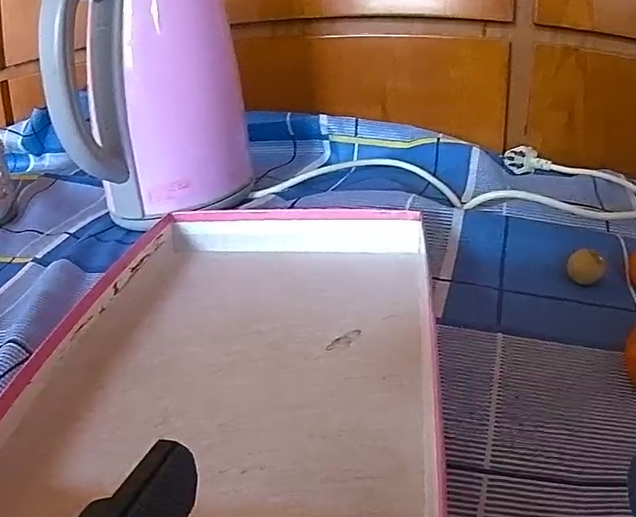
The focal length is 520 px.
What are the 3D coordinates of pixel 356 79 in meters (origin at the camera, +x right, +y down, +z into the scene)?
(0.038, -0.200, 0.558)

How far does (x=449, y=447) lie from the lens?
19.9 cm

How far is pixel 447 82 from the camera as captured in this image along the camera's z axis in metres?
0.530

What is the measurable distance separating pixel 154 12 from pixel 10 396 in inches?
11.64

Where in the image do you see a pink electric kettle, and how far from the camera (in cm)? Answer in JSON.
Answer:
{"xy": [163, 75], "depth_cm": 38.2}

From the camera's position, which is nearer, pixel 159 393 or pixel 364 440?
pixel 364 440

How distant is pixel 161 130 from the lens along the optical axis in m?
0.396

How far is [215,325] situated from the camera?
29.0 cm

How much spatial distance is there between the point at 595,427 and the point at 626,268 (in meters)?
0.179

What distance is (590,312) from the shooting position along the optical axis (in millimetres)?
287

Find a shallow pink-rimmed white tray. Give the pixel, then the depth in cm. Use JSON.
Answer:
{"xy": [303, 407], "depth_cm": 22.6}

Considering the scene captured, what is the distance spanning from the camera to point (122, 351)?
0.890 ft

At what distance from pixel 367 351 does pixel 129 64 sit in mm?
286

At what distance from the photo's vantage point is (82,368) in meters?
0.250

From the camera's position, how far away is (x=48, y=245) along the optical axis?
16.96 inches

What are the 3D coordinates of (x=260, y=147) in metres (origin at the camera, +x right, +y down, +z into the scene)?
(-0.068, -0.127, 0.589)

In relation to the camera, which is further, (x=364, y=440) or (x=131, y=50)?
(x=131, y=50)

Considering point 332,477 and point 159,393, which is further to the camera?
point 159,393

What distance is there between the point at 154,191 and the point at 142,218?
2.7 cm
